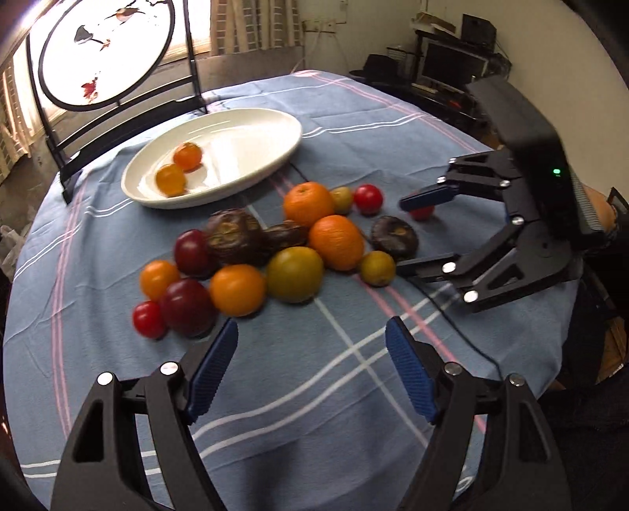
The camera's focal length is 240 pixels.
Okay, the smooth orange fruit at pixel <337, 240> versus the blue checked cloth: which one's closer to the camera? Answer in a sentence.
Of the smooth orange fruit at pixel <337, 240> and the blue checked cloth, the camera is closer to the blue checked cloth.

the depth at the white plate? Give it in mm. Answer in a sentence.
The estimated depth of the white plate from the camera is 316 mm.

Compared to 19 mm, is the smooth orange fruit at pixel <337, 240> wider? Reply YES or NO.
YES.

